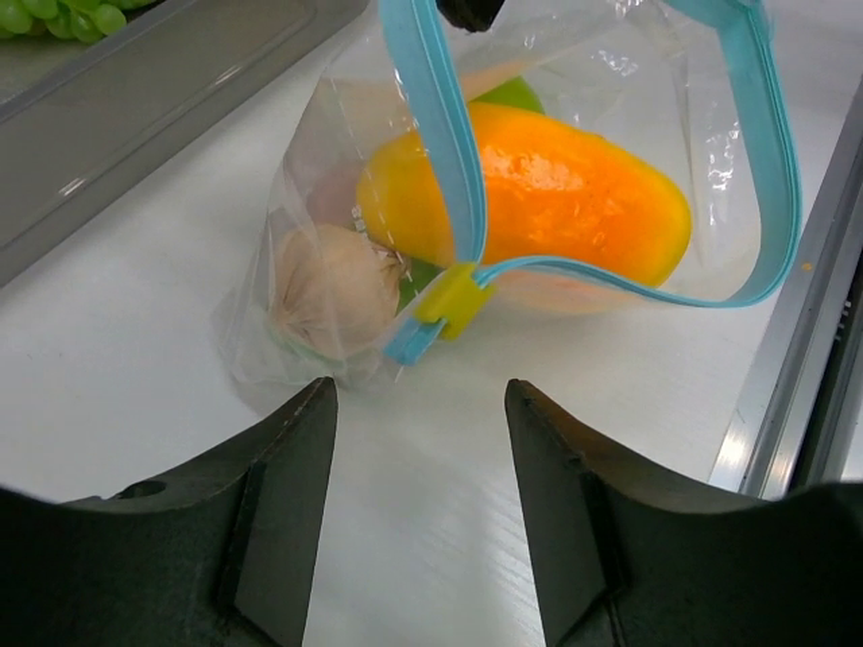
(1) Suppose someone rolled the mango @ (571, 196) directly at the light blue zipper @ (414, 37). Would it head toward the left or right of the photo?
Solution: left
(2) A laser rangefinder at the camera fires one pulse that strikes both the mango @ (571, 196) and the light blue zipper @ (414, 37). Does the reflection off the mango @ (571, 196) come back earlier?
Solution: no
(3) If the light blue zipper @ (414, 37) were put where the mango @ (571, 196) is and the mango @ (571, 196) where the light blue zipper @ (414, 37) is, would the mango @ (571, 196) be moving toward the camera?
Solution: yes
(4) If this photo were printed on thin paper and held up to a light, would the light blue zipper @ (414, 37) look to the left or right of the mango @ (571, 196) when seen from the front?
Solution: left
